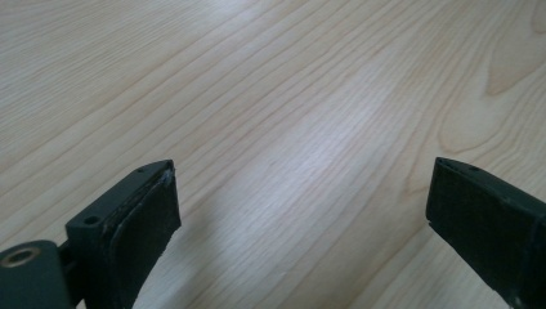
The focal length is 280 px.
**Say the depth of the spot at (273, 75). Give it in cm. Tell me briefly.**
Roughly 14.6 cm from the viewpoint.

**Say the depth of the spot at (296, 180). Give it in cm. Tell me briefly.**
Roughly 12.2 cm from the viewpoint.

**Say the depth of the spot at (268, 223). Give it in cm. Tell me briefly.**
Roughly 11.5 cm from the viewpoint.

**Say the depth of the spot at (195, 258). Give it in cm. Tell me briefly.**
Roughly 11.0 cm from the viewpoint.

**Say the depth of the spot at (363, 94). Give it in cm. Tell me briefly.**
Roughly 14.0 cm from the viewpoint.

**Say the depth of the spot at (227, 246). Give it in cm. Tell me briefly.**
Roughly 11.1 cm from the viewpoint.

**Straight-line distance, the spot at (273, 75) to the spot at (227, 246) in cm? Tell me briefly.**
Estimated: 8.8 cm.

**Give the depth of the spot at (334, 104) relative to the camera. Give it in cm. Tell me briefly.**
About 13.7 cm.

